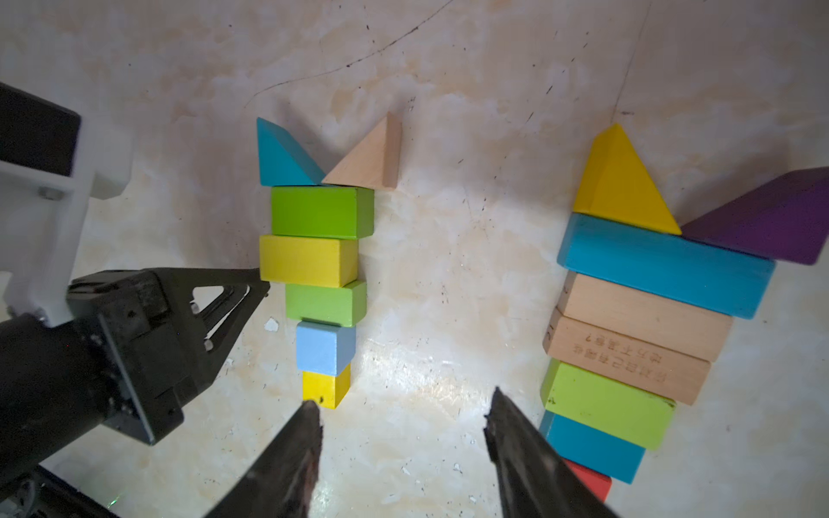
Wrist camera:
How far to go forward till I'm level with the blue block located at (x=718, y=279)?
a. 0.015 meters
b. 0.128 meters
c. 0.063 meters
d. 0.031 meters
c
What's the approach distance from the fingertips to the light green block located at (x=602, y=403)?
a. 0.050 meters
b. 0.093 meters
a
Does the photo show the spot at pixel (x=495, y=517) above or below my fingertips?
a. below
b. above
a
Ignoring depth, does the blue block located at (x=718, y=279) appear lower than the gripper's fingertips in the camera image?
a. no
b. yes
a
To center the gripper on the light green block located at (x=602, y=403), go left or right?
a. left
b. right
b
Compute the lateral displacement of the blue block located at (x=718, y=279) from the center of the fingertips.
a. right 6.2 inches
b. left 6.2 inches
a
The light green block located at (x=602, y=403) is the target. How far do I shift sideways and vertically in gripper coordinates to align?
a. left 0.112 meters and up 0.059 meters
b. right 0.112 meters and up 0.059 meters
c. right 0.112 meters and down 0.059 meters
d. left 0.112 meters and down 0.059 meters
c
